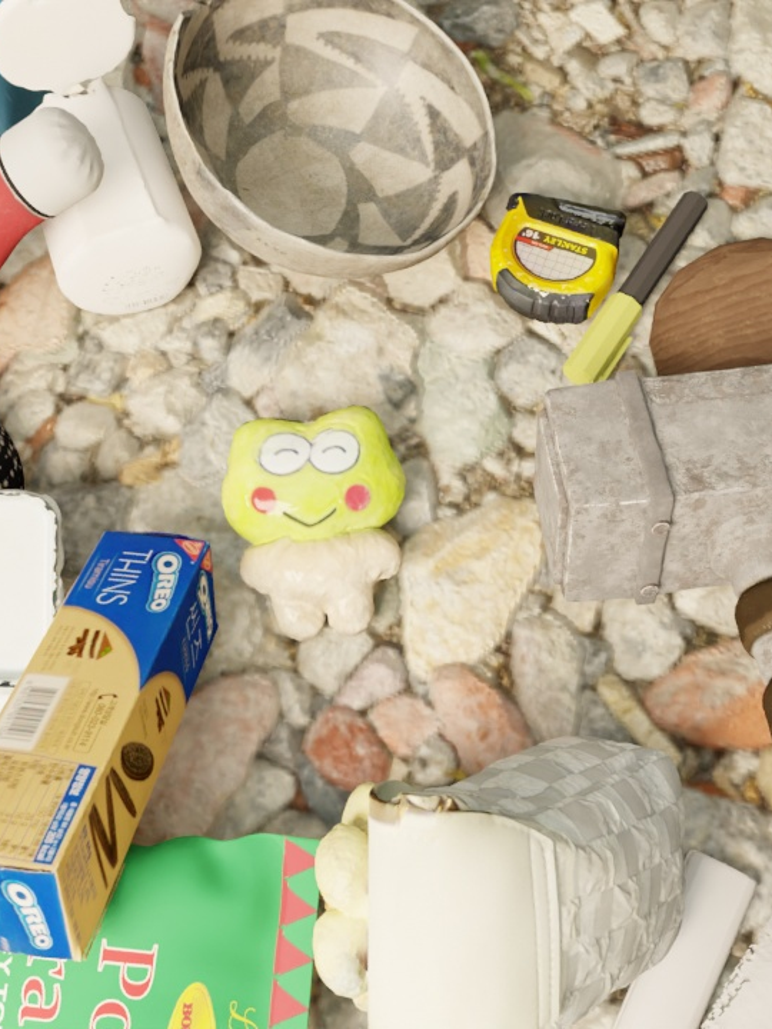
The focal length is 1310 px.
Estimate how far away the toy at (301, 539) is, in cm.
64.9
